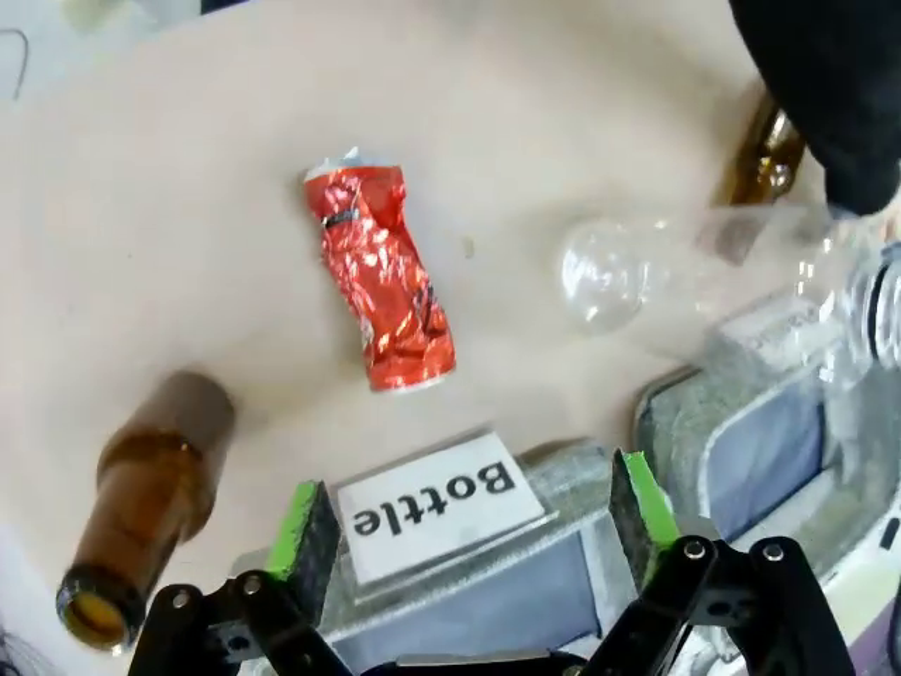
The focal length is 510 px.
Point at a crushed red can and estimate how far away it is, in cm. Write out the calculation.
Position in the image: (383, 275)
Edge pixels: (346, 165), (414, 385)
Apparent size = √((414 − 346)² + (385 − 165)²) = 230 px
Physical size ≈ 11.9 cm
Depth = focal length × physical size ÷ apparent size = 510 × 11.9 ÷ 230 = 26.4 cm
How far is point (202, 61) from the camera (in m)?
0.246
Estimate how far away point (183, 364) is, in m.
0.274
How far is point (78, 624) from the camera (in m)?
0.107
